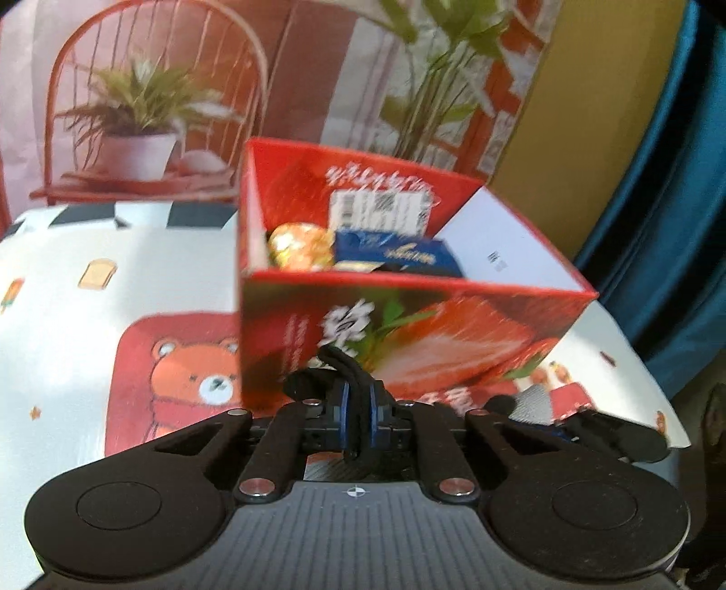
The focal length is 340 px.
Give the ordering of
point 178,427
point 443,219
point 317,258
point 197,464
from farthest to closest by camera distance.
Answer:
point 443,219
point 317,258
point 178,427
point 197,464

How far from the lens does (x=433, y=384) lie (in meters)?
0.270

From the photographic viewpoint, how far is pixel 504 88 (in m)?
0.512

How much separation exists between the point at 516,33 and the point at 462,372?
624 mm

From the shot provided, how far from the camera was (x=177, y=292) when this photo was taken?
291mm

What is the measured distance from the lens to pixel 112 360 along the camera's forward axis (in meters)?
0.216

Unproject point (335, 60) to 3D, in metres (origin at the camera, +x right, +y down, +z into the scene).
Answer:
(-0.033, -0.383, 0.433)

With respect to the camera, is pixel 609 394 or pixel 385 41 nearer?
pixel 609 394

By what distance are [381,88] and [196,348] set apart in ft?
1.622

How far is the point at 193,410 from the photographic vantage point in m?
0.212

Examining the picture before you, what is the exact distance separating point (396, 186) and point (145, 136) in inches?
16.63

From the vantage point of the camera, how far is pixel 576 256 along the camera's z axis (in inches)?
26.42

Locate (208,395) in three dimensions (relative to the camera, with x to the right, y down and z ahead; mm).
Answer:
(-110, 70, 225)

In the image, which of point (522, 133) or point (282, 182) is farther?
point (522, 133)

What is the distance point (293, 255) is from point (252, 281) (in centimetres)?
17.1

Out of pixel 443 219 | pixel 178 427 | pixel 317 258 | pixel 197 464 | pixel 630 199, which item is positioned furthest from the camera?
pixel 630 199

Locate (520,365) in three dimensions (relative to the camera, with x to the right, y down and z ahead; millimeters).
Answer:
(161, 62, 297)

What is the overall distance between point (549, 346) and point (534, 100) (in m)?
0.550

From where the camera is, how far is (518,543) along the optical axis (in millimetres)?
39

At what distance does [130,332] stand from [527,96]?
759 millimetres

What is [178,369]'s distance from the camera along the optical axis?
0.765 ft

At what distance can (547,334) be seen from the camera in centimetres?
26.9
